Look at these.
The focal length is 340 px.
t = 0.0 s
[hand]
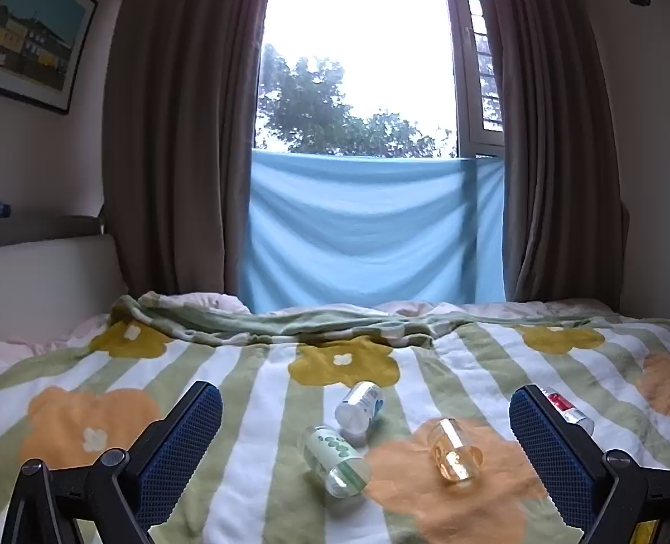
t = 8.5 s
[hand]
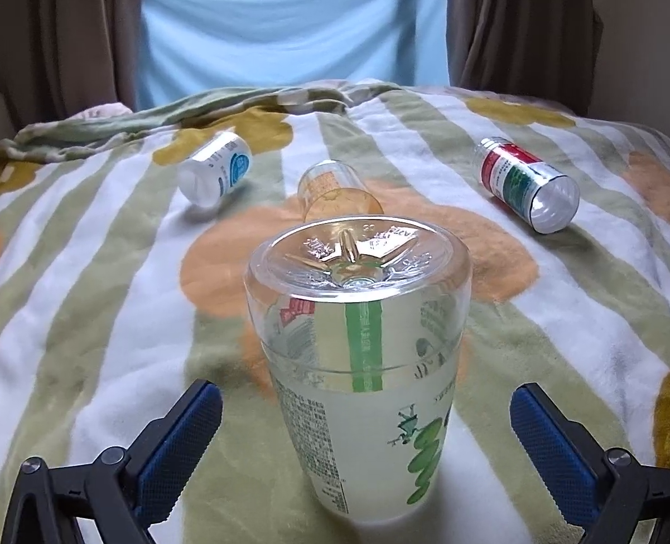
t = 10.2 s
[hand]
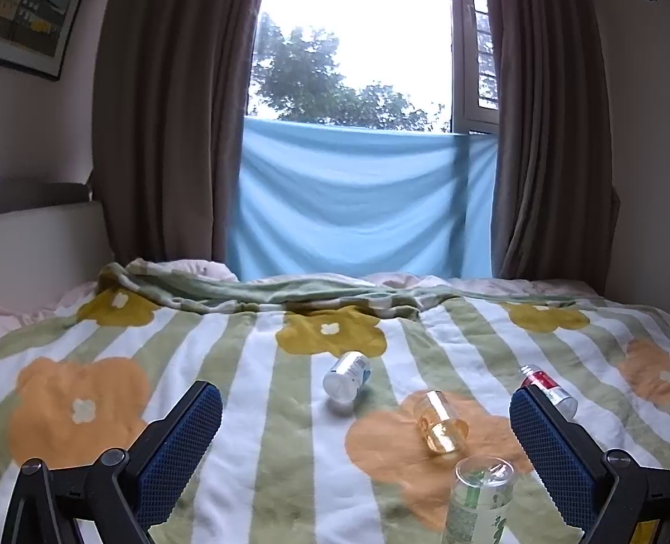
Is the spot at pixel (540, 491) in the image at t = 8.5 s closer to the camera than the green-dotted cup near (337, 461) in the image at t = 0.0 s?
Yes
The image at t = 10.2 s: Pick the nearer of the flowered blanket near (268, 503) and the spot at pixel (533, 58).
The flowered blanket near (268, 503)
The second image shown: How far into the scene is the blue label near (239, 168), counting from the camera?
Approximately 14.7 inches
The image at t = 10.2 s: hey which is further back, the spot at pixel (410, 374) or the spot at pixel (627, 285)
The spot at pixel (627, 285)
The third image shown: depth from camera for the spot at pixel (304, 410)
Approximately 20.4 inches
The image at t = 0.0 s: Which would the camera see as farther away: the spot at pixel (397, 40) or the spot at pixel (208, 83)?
The spot at pixel (397, 40)
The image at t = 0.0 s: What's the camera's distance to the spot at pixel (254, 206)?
Approximately 52.2 inches
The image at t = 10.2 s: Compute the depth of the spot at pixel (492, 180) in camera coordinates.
Approximately 52.9 inches
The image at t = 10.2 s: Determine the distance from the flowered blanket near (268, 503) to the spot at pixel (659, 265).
Approximately 59.9 inches
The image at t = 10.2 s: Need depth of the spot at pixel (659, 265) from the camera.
Approximately 35.9 inches
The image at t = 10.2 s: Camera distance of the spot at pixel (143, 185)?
Approximately 43.0 inches
